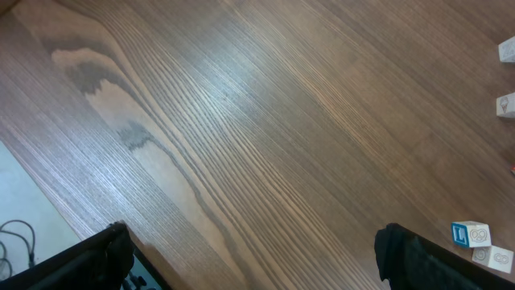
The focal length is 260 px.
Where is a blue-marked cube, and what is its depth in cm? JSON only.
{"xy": [471, 232], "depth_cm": 35.8}
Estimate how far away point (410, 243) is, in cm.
7.9
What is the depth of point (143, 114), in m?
0.416
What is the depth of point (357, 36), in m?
0.430
